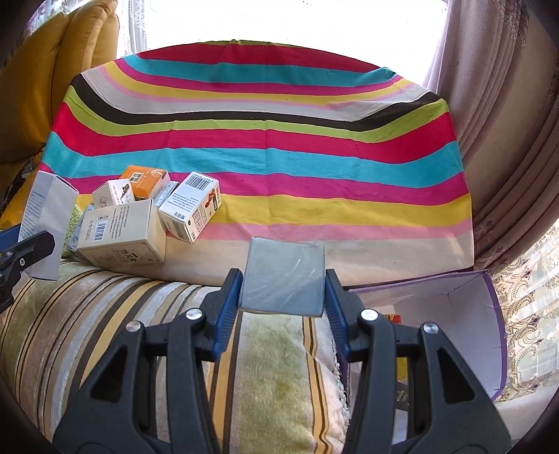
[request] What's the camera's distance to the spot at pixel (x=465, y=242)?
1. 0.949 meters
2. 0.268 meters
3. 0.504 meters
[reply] 2
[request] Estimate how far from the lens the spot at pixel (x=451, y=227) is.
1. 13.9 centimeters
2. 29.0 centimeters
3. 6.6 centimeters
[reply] 2
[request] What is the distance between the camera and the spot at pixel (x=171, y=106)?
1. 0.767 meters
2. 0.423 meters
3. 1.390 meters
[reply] 2
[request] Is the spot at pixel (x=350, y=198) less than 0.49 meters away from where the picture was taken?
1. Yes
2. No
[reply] 1
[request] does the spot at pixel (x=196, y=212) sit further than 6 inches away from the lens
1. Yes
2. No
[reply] 1
